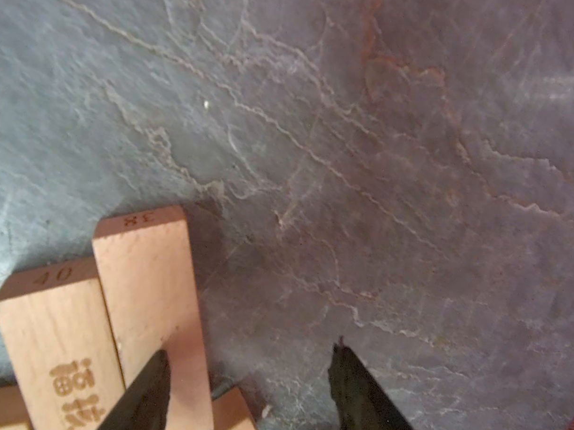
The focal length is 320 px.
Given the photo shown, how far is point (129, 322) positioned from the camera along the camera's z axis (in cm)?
8.9

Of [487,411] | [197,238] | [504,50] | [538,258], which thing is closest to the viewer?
[197,238]

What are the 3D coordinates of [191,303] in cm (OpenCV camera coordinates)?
(-3.0, 2.5, 9.6)

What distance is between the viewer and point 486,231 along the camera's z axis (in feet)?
0.57

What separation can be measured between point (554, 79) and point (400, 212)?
10.0 centimetres

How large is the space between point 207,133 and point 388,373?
0.473 feet

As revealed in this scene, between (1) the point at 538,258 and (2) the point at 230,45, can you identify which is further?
(1) the point at 538,258

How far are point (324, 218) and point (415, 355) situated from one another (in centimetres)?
9.7

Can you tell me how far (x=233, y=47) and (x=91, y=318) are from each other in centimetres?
8.4

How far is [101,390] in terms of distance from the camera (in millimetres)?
91

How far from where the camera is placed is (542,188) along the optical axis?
0.602 feet

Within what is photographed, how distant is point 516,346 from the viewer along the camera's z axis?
0.723ft

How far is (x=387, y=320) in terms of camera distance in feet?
0.52

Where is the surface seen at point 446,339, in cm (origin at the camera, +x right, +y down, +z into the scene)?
(8.3, 6.1, 18.6)

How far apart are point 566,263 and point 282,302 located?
19.1 cm

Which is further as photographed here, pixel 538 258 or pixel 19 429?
pixel 538 258

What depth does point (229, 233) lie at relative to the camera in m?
0.11

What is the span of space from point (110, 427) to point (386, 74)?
12.9cm

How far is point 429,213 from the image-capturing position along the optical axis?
0.15 meters

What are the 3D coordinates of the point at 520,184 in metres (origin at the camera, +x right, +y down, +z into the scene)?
(0.116, -0.015, 0.174)

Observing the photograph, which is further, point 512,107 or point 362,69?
point 512,107

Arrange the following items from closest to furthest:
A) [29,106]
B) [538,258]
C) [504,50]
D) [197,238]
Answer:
[29,106] < [197,238] < [504,50] < [538,258]

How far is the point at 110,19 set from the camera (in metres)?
0.07
